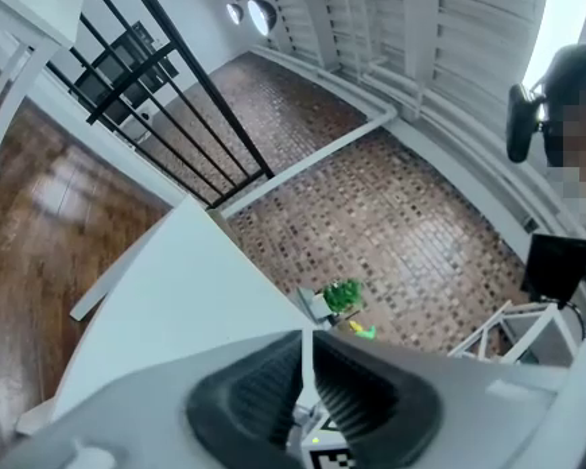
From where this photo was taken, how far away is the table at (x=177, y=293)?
0.296 m.
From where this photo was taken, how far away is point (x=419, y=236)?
1.504 m.
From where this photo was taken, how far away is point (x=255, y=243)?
1.977 m.
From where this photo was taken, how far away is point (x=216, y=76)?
4.279 m.
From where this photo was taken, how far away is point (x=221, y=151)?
2.771 m.
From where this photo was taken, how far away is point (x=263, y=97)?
3.017 m.
